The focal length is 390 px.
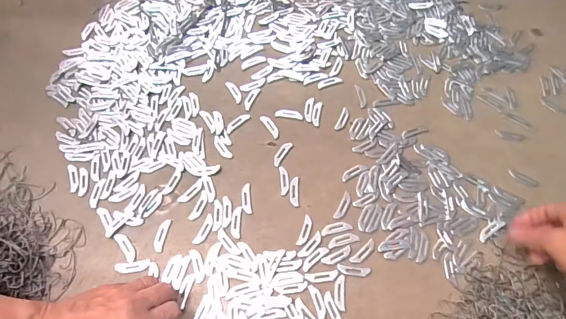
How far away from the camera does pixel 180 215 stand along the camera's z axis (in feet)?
1.421

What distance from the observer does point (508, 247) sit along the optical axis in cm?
42.2

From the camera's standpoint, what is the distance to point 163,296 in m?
0.353

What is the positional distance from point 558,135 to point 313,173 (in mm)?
312

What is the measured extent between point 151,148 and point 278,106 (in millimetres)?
164

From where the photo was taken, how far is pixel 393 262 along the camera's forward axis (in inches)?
16.32

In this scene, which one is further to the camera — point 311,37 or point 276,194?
point 311,37

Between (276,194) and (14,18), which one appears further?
(14,18)

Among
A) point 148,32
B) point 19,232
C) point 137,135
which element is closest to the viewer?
point 19,232

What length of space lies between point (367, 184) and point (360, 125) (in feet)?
0.257

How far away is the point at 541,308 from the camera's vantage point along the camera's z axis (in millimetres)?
394

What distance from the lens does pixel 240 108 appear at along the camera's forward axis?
493 millimetres

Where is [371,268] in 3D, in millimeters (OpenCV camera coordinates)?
(93, 115, 411)

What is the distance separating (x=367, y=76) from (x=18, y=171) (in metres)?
0.445

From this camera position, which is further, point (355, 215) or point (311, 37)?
point (311, 37)

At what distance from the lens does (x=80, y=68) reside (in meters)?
0.511

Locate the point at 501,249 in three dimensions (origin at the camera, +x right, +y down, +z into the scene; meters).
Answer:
(0.237, 0.097, 0.421)

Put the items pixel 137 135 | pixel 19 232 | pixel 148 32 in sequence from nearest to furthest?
pixel 19 232 < pixel 137 135 < pixel 148 32

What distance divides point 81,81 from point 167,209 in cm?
21.1

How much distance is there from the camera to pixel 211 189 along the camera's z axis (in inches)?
17.54

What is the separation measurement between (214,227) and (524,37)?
499mm

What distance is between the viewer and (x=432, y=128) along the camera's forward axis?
485 millimetres

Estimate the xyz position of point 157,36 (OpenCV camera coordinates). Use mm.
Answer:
(-173, -168, 534)
